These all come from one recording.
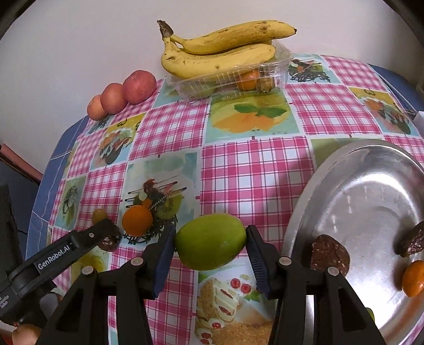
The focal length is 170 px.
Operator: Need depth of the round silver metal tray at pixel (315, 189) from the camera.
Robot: The round silver metal tray at pixel (315, 189) appears at a camera distance of 11.6 centimeters.
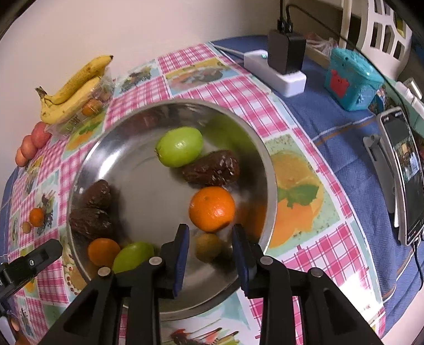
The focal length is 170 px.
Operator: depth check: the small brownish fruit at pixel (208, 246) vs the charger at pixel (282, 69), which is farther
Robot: Checking the small brownish fruit at pixel (208, 246) against the charger at pixel (282, 69), the farther from the camera turns out to be the charger.
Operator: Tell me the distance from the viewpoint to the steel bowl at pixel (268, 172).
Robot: As far as I can tell, the steel bowl at pixel (268, 172) is 13.2 centimeters from the camera.
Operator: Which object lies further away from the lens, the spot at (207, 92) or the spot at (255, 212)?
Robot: Of the spot at (207, 92) and the spot at (255, 212), the more distant from the viewpoint is the spot at (207, 92).
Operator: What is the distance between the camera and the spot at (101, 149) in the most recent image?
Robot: The z-distance from the camera to the spot at (101, 149) in the most recent image is 19.2 centimeters.
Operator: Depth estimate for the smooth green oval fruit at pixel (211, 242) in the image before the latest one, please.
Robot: Measured from the camera, the smooth green oval fruit at pixel (211, 242) in the image before the latest one is 9.8 centimeters away.
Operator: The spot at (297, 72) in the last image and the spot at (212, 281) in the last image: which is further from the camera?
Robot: In terms of distance to the camera, between the spot at (297, 72) in the last image and the spot at (212, 281) in the last image the larger belongs to the spot at (297, 72) in the last image.
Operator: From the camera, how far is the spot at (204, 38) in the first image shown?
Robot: The image puts the spot at (204, 38) in the first image shown at a depth of 19.9 centimeters.
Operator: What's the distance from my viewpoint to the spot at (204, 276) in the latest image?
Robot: The z-distance from the camera to the spot at (204, 276) in the latest image is 12.8 centimeters.
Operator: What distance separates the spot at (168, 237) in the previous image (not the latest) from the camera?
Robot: The camera is separated from the spot at (168, 237) in the previous image (not the latest) by 9.9 centimeters.
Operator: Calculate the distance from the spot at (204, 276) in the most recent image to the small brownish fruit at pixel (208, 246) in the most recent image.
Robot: Between the spot at (204, 276) in the most recent image and the small brownish fruit at pixel (208, 246) in the most recent image, the distance is 3.1 centimeters.
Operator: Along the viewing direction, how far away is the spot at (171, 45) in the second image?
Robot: Along the camera's viewing axis, the spot at (171, 45) in the second image is 34.7 centimeters out.
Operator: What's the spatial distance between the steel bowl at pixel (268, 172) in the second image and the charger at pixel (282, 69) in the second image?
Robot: A straight line from the steel bowl at pixel (268, 172) in the second image to the charger at pixel (282, 69) in the second image would be 17.2 centimeters long.
